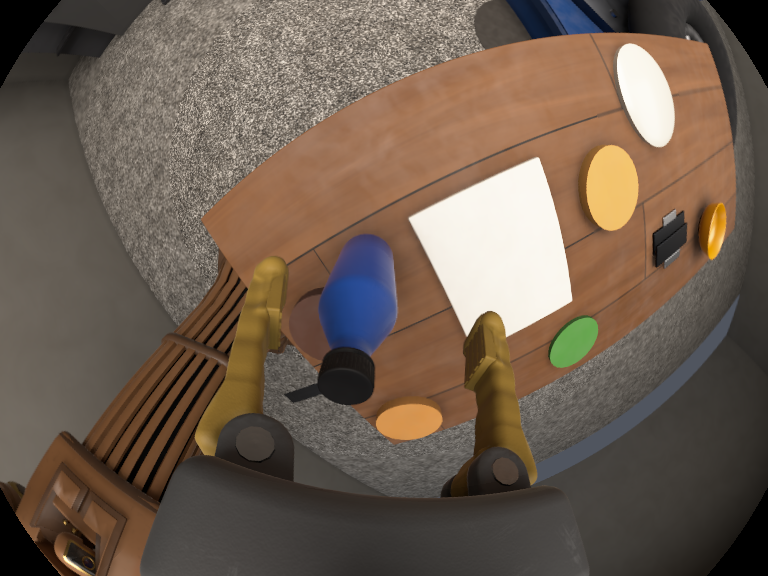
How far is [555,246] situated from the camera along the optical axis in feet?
0.855

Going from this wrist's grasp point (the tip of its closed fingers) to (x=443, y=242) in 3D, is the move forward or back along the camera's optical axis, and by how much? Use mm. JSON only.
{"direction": "forward", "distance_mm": 127}

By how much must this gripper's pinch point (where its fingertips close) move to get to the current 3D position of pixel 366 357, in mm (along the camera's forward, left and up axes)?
(-10, 8, -24)

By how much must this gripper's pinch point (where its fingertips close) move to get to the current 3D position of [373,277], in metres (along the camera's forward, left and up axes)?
(0.035, 0.006, 0.017)

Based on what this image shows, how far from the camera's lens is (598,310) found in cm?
31.1

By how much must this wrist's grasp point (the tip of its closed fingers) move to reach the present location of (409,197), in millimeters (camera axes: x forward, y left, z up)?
(114, -26, 100)

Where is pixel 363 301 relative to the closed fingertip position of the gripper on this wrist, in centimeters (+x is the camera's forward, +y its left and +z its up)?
(1.8, 1.2, 0.2)

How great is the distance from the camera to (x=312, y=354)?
1.039ft

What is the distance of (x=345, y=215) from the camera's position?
0.258 metres

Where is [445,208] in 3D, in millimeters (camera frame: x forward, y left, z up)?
(246, -61, 79)

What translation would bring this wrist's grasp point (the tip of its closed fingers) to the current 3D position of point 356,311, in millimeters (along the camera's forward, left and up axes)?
(13, 15, -3)

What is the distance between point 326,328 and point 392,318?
0.143 ft

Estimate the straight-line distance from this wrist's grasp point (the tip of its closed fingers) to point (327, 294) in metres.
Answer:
0.047

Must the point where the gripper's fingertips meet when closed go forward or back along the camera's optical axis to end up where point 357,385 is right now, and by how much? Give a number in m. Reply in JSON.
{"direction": "back", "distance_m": 0.019}

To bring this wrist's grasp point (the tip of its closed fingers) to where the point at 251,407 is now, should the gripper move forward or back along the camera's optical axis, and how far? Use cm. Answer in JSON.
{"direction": "back", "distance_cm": 7.9}

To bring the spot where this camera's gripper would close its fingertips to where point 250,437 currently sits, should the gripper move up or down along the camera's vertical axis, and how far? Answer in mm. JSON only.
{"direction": "down", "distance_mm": 23}

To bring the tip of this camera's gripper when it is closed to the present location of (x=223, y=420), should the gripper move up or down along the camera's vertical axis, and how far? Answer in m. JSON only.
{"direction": "down", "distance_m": 0.022}

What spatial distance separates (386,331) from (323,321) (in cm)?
4.0

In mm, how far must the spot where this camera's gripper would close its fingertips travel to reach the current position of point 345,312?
25

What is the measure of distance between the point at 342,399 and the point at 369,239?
0.525ft
